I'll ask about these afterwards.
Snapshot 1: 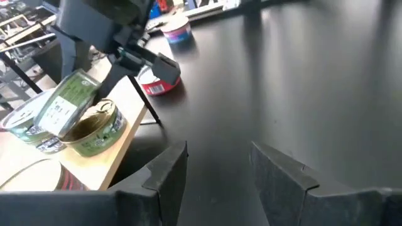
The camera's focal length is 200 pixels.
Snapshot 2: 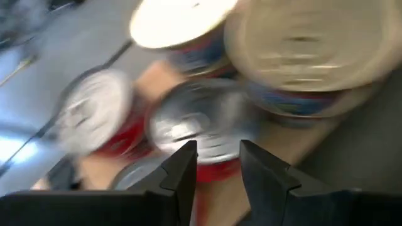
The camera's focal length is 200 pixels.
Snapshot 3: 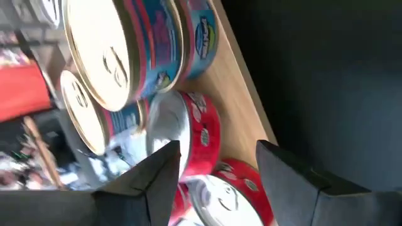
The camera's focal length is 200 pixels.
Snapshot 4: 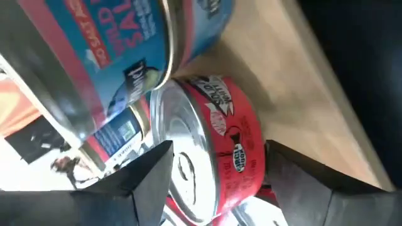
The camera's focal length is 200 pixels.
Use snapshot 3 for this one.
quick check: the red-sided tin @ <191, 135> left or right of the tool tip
left
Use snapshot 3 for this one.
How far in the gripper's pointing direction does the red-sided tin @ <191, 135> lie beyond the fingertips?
0.046 m
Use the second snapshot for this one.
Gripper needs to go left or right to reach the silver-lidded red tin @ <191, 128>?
left
